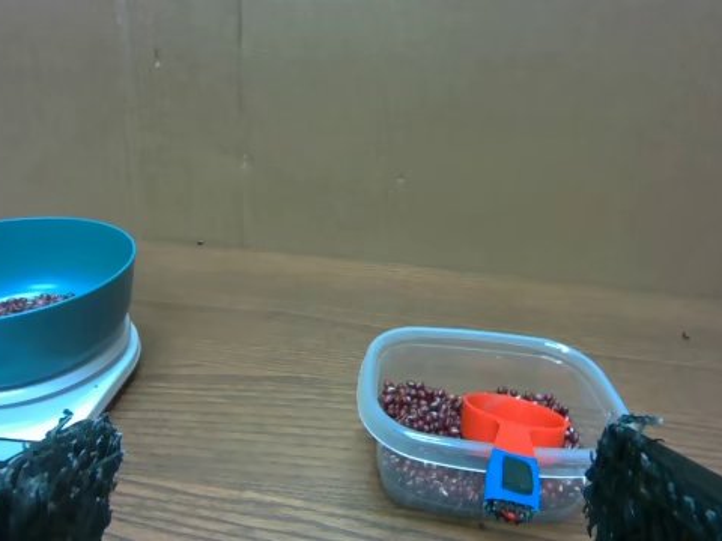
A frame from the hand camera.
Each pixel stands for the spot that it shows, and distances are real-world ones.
1. Next, the distance between point (394,96) and point (558,371).
approximately 34.8 centimetres
2. Would you say point (303,412) is behind point (605,182), depth-wise, from the camera's view?
no
3. How much extra depth does point (53,102) have over point (558,371)?
approximately 24.1 centimetres
4. If you measured straight from point (164,438) to point (303,412) with a ruler, what would you get?
approximately 9.8 centimetres
5. From the camera's point of view, is point (164,438) or point (394,96) farther away?
point (394,96)
